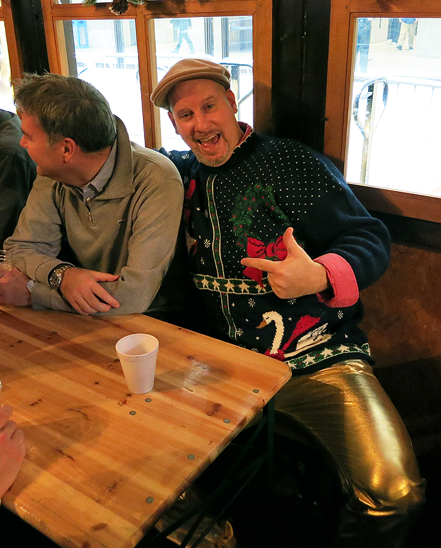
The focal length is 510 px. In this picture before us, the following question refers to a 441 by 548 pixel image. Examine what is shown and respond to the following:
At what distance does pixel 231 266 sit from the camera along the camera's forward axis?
5.52 ft

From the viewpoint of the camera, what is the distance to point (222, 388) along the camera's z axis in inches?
46.3

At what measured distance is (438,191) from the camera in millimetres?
1659

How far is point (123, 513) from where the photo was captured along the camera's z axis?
2.87ft

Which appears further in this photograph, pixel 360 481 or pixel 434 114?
pixel 434 114

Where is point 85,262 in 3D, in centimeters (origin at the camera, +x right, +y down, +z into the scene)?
(-50, -4, 188)

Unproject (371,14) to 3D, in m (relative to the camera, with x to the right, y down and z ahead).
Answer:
(0.46, -0.79, 1.56)

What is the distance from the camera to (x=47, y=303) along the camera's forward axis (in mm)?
1583

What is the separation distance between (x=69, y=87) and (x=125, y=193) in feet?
1.22

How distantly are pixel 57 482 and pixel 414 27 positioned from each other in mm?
1559

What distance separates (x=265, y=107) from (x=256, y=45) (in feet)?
0.68

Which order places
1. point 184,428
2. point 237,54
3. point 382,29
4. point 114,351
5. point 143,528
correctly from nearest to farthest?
point 143,528, point 184,428, point 114,351, point 382,29, point 237,54

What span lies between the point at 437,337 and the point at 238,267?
739 mm

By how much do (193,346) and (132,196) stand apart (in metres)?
0.61

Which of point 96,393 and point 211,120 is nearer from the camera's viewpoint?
point 96,393

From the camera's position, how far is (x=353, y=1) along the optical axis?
5.18ft

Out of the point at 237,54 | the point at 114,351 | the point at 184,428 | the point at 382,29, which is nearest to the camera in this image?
the point at 184,428

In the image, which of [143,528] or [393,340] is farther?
[393,340]

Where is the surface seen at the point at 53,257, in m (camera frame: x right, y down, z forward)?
(-0.59, -0.06, 1.81)

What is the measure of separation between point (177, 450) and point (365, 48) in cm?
138

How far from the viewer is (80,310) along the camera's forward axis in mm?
1539

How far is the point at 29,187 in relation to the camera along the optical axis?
2158mm

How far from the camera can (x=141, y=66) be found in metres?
2.13
